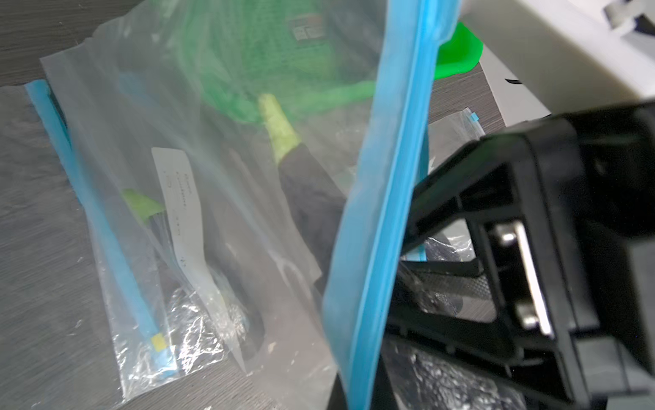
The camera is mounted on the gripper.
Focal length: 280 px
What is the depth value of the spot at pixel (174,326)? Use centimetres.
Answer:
27.7
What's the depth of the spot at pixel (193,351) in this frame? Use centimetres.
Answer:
28.0
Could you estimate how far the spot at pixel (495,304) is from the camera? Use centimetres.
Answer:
7.8
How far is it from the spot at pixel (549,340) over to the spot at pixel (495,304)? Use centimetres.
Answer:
1.5
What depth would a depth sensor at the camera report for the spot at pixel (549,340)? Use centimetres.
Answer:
7.1
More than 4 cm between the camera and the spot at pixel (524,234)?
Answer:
Yes.
